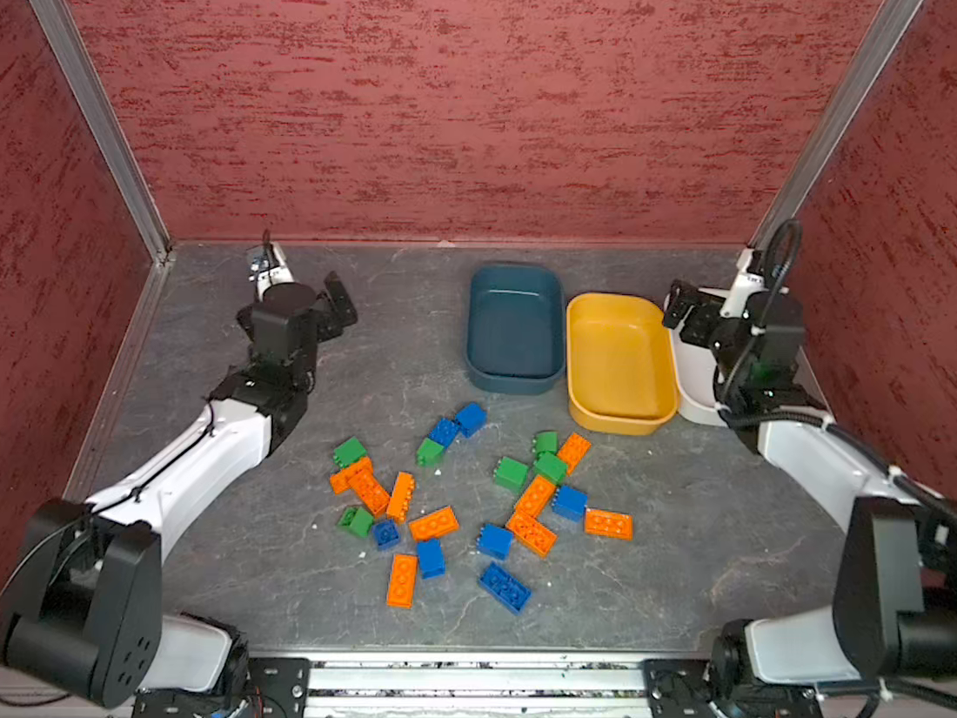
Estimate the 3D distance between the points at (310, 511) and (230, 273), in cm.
51.3
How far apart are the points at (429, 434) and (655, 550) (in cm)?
35.8
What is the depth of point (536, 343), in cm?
108.3
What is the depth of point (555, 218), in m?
1.217
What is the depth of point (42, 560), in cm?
43.9
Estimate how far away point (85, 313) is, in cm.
102.4
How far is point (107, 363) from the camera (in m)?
1.115
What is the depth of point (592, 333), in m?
1.106
